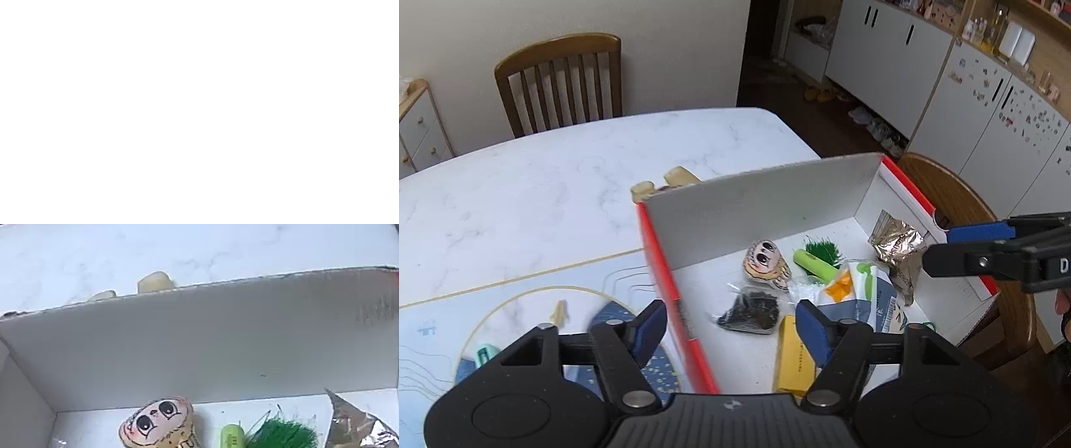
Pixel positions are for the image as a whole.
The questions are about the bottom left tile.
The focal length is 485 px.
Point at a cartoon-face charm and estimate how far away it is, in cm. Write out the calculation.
Location: (161, 432)
Edges: (125, 446), (195, 430)
Apparent span = √((195 − 125)² + (446 − 430)²) = 72 px
True span ≈ 4.8 cm
Depth = focal length × true span / apparent span = 485 × 4.8 / 72 = 32.3 cm
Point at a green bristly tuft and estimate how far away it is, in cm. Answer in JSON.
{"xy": [281, 445], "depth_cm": 31.0}
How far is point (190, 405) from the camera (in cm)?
32.9
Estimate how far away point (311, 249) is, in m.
0.430
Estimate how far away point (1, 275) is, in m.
0.590
